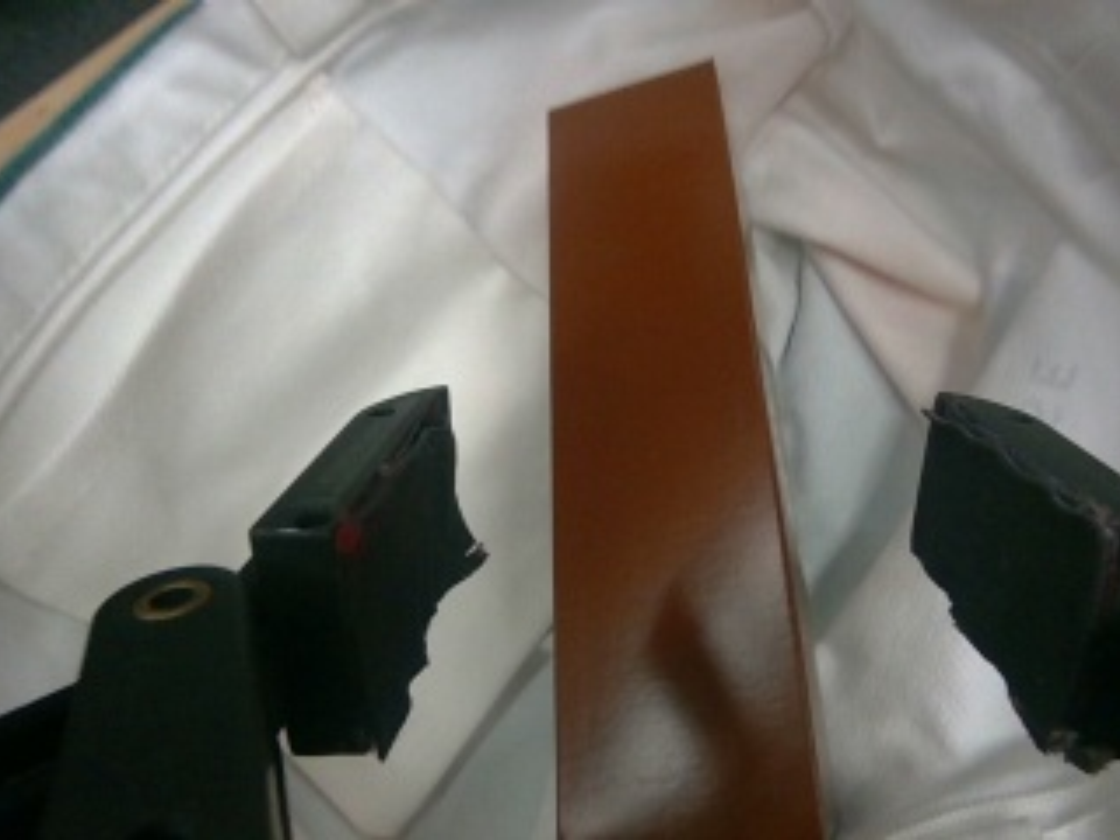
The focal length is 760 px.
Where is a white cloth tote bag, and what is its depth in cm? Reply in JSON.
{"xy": [257, 260], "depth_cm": 20.7}
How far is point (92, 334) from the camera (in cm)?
18.4
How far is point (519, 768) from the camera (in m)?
0.20
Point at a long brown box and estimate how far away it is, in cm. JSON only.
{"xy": [687, 761], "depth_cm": 13.6}
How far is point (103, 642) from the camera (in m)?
0.06
